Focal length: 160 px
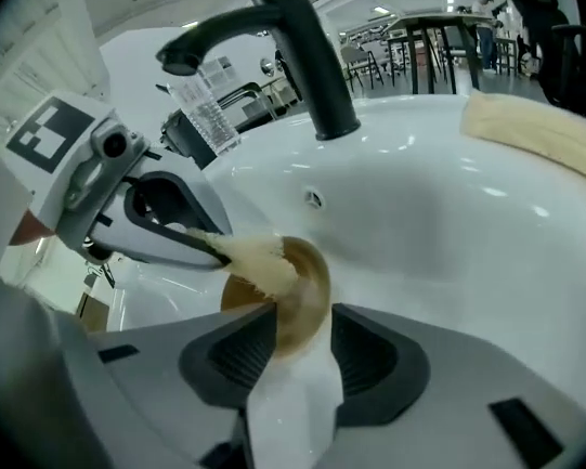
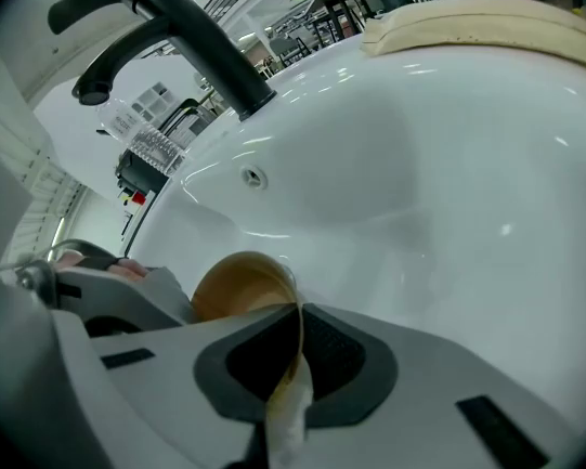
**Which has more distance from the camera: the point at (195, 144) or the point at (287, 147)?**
point at (195, 144)

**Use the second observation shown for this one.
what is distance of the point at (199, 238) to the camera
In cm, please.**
24.7

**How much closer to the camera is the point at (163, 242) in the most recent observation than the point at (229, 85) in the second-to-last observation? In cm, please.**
242.0

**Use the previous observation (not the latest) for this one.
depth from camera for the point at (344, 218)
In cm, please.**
14.0

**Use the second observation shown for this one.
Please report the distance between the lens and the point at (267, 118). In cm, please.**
11.3

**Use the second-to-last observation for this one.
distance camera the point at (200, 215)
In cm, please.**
12.5

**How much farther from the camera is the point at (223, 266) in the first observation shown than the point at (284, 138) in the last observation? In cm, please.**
2.2

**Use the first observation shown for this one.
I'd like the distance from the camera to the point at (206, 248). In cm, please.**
11.8

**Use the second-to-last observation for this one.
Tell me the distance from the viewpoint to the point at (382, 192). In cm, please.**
10.2

